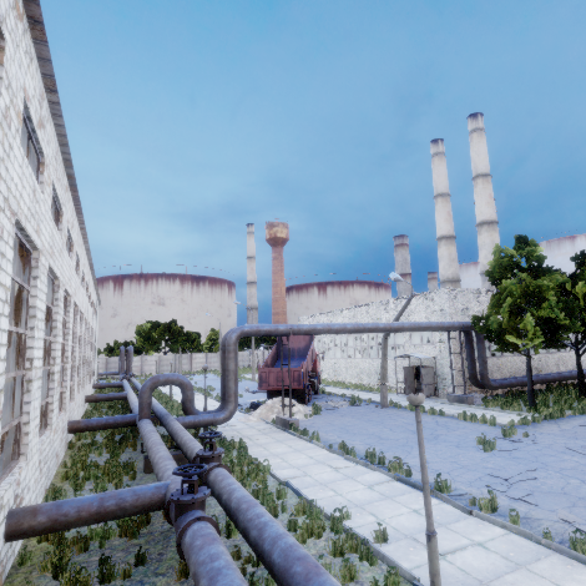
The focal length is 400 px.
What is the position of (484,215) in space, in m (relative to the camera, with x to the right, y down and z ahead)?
(23.92, -9.69, 48.13)

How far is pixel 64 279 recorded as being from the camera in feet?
52.6

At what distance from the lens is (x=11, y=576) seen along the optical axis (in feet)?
26.9

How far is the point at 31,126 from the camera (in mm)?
9465

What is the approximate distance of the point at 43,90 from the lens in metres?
10.3

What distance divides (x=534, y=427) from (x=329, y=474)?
1127 cm

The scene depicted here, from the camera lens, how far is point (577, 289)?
2198 centimetres

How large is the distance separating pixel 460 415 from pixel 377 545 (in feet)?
47.2

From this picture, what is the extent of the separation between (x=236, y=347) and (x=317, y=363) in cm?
1563

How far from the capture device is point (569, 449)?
13.7 meters

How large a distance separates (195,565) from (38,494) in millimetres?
8179

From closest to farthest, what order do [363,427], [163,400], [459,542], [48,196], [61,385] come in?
[459,542] → [48,196] → [61,385] → [363,427] → [163,400]

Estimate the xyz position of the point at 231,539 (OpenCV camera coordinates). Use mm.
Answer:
(-1346, 5516, 9126)

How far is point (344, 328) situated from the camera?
22.1 metres

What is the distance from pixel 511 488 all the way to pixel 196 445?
30.5 feet

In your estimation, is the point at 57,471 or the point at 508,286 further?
the point at 508,286

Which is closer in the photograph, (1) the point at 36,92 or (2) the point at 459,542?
(2) the point at 459,542

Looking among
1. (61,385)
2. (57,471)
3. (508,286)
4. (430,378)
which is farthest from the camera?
(430,378)

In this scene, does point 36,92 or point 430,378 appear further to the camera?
point 430,378

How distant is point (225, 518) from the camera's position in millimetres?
10290

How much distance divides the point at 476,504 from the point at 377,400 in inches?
761

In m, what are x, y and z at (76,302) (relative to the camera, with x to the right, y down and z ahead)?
(-11.34, 0.48, 21.78)

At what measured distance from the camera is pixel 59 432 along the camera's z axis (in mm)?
16012
